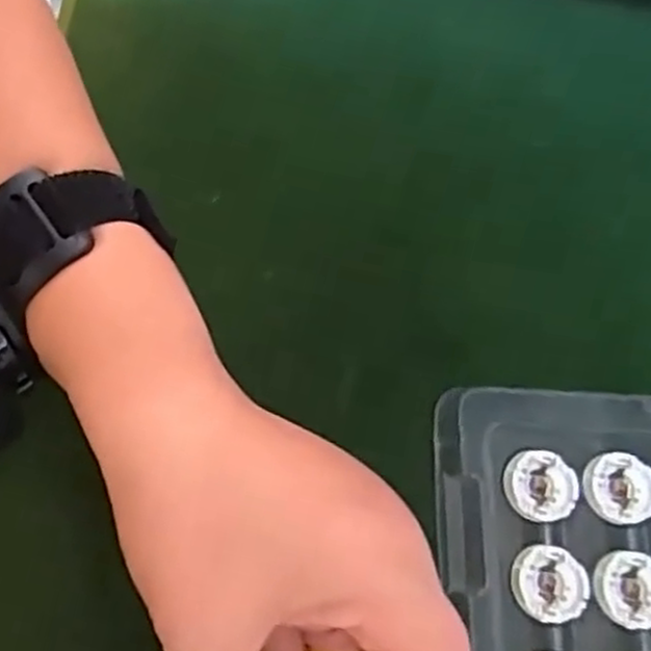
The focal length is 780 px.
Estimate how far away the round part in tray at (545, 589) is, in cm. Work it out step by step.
Edges: (549, 545), (549, 624)
Physical size ~ 2.6 cm
Size in the image = 624 - 545 = 79 px
Distance = focal length * physical size / size in the image = 780 * 2.6 / 79 = 25.7 cm
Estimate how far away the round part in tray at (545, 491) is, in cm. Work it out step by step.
Edges: (502, 487), (580, 487)
Physical size ~ 2.6 cm
Size in the image = 580 - 502 = 78 px
Distance = focal length * physical size / size in the image = 780 * 2.6 / 78 = 26.0 cm
